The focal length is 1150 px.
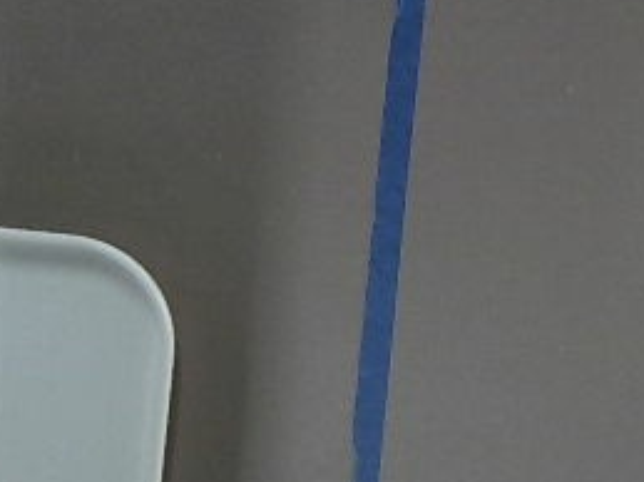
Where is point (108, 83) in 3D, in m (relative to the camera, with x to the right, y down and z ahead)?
(-0.068, -0.051, 0.373)

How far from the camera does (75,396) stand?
0.381 meters

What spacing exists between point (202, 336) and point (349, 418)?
0.054 metres

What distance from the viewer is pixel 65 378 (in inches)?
14.98

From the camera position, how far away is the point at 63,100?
37.5 cm

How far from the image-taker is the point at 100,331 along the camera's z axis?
1.239 feet

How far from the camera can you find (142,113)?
1.224ft

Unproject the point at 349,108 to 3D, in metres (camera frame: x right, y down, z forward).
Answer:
(0.009, -0.043, 0.367)

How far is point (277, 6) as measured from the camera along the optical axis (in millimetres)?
366

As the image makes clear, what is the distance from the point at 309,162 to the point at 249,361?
6.7 centimetres

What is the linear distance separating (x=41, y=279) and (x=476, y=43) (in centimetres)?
15.8

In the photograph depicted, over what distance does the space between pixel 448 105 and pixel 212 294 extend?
9.8 centimetres

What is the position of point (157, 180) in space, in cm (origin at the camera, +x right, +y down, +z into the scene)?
(-5.3, -2.0, 37.5)

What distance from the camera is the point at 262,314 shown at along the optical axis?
0.377 m

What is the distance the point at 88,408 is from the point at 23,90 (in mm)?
104

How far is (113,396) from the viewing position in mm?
380

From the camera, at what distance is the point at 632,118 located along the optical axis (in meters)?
0.359

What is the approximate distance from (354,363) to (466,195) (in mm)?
66
